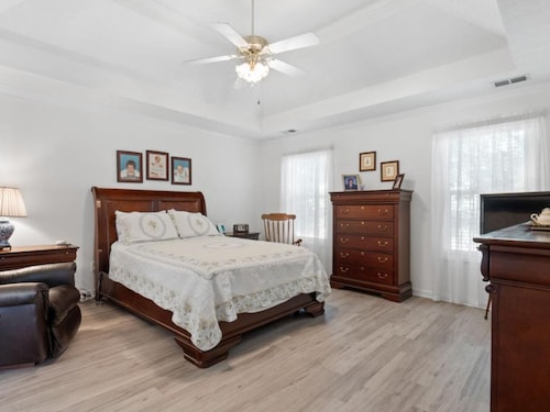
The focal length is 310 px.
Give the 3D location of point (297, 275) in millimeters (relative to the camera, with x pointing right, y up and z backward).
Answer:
(219, -709, -3207)

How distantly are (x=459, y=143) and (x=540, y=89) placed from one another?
0.87 meters

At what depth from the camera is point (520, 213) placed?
10.5 ft

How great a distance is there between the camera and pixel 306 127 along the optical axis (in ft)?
17.3

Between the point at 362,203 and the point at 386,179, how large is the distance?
0.56 m

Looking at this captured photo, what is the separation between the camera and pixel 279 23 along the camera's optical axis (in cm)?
335

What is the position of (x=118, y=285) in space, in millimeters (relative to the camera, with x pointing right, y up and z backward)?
(-1813, -914, -3468)

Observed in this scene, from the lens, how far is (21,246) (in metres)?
3.29

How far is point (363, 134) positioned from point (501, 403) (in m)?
4.10

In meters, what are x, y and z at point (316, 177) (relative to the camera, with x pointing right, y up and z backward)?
(0.68, 0.48, -5.36)

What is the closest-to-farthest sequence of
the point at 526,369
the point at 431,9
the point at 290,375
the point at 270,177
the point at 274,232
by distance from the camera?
the point at 526,369, the point at 290,375, the point at 431,9, the point at 274,232, the point at 270,177

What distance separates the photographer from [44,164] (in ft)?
11.7

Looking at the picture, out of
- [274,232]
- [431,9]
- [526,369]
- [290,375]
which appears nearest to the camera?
[526,369]

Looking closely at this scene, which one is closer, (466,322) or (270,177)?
(466,322)

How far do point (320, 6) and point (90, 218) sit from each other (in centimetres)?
368

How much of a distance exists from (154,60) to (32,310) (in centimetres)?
299

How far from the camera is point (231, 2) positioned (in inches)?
118

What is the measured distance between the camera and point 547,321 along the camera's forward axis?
3.81 ft

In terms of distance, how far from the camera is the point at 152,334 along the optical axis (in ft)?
9.47

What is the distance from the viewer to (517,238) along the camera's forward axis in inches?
49.0

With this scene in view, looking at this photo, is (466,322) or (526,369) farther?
(466,322)

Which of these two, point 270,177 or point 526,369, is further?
point 270,177

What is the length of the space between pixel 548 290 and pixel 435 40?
3146 millimetres
